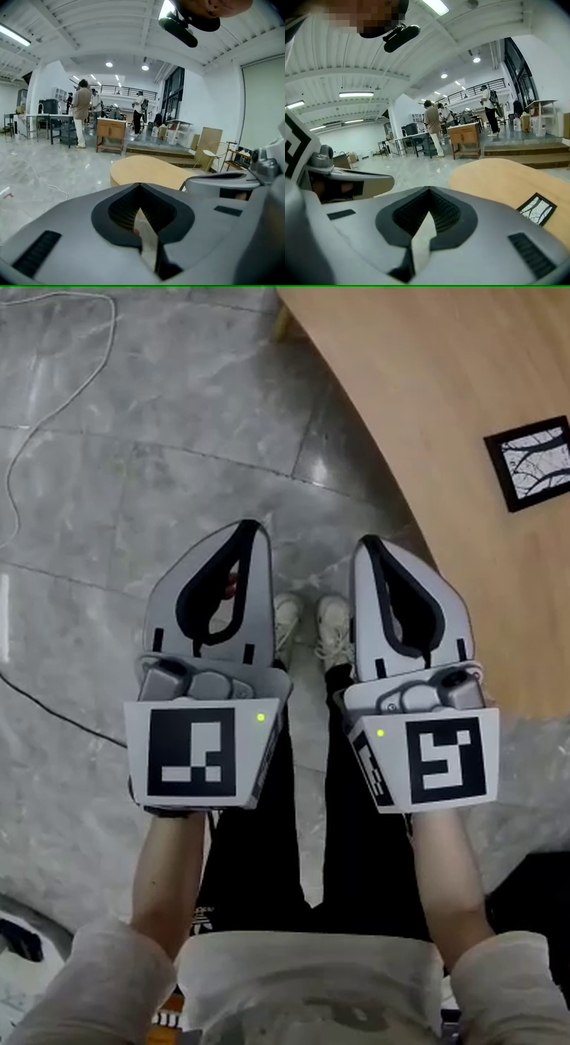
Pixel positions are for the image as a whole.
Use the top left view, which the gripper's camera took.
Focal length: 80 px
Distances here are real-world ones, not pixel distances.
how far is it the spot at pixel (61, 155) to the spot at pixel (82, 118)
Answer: 0.90 meters
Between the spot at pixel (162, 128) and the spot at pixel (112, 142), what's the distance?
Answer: 2.19 meters
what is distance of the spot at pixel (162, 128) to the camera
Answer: 3.42 meters
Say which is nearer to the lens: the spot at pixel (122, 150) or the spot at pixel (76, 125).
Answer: the spot at pixel (76, 125)
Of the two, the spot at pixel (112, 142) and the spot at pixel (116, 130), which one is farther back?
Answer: the spot at pixel (112, 142)
